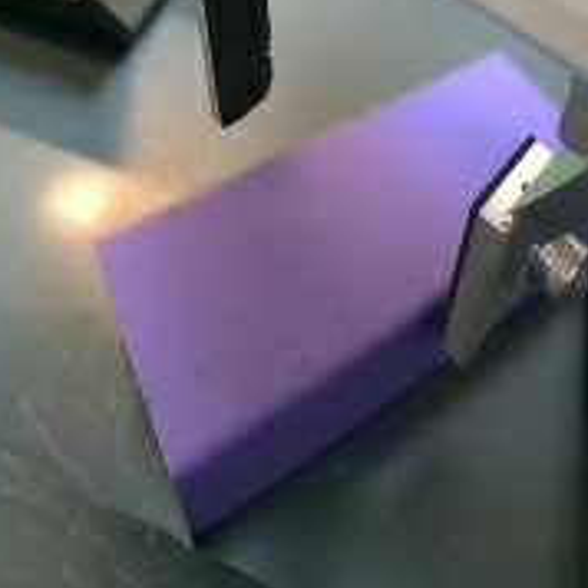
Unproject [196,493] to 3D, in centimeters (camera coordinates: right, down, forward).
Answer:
(-2.2, 3.4, 11.9)

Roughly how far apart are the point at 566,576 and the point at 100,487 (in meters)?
0.129

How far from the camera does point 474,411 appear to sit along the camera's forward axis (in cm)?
15.8

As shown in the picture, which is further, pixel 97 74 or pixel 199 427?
pixel 97 74

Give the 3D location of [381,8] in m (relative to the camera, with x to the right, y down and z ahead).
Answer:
(0.045, -0.110, 0.263)

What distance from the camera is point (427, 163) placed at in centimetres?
15.8

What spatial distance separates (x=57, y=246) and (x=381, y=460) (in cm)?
12.6

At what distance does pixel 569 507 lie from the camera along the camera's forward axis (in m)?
0.143

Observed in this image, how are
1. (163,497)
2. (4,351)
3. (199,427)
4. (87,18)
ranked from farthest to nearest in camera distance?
(87,18)
(4,351)
(163,497)
(199,427)

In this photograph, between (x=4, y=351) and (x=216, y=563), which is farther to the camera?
(x=4, y=351)

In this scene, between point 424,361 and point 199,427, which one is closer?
point 199,427

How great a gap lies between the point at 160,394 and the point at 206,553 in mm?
41

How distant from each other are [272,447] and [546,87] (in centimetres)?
19.3

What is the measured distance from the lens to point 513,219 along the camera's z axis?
11.1 cm

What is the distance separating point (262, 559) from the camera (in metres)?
0.137

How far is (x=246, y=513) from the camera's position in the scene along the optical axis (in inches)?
5.63

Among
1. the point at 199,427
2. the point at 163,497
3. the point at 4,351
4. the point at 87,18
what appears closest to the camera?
the point at 199,427

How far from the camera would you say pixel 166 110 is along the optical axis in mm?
222

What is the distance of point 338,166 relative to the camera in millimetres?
155

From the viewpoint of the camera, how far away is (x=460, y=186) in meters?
0.154

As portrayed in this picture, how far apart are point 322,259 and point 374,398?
0.113ft

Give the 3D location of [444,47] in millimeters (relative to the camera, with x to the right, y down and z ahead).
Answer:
(73, -90, 247)

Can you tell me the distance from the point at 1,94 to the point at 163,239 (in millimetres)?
137
